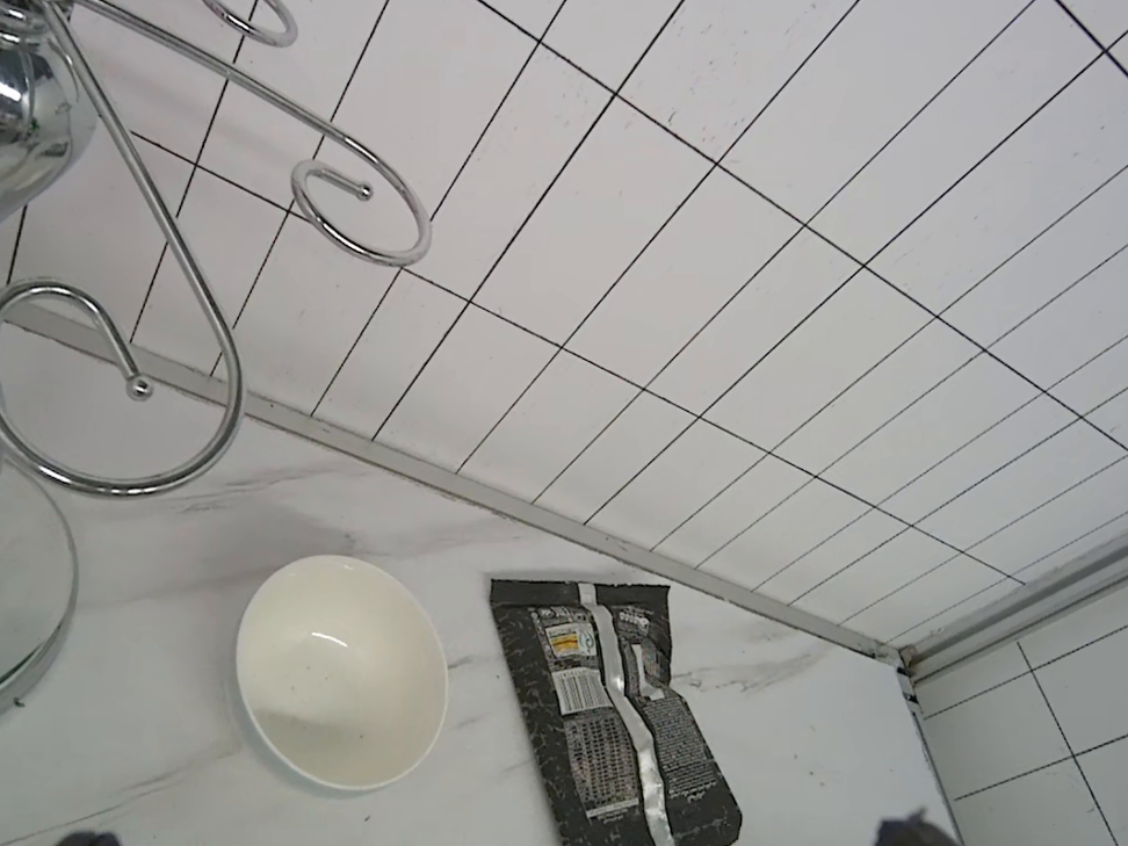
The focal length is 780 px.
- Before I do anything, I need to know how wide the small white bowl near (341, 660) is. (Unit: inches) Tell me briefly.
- The small white bowl near (341, 660): about 4.3 in.
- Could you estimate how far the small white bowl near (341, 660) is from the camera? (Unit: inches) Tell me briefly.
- That's 18.2 in.
